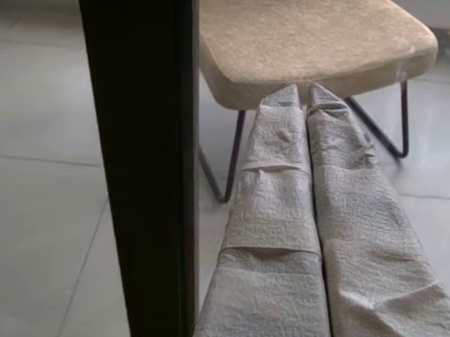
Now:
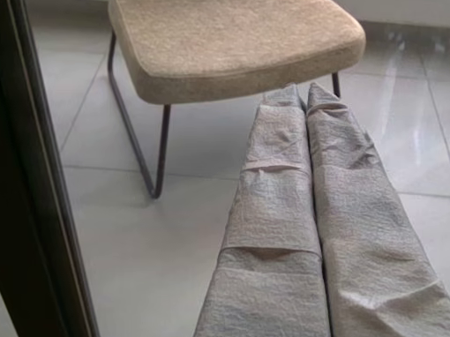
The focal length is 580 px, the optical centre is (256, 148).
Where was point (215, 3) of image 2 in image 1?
[283, 7]
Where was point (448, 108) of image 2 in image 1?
out of view
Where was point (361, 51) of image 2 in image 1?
[433, 59]
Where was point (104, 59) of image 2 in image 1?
hidden
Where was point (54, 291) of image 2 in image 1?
[179, 301]
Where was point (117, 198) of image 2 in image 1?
hidden
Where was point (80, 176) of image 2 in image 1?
hidden
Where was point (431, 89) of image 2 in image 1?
out of view
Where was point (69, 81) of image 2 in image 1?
hidden
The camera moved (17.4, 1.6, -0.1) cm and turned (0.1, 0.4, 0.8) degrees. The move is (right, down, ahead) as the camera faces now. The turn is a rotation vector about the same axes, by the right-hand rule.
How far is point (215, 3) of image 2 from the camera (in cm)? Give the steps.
In image 1: (283, 7)
Lens distortion: small
Without the rotation = (283, 7) rotated by (-0.1, -0.4, -0.8) degrees = (277, 8)
Disparity in x = 277 − 215 = 62 px
Pixels from centre = 277 − 256 = 21 px
Depth = (focal length × move right − pixels from centre × move ahead) ÷ disparity = (580 × 17.4 − 21 × (-0.1)) ÷ 62 = (10092 − (-2.1)) ÷ 62 = 10094.1 ÷ 62 = 162.8 cm
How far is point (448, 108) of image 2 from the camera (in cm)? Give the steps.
In image 1: out of view, so can't triangulate
Estimated depth ≈ 191.0 cm
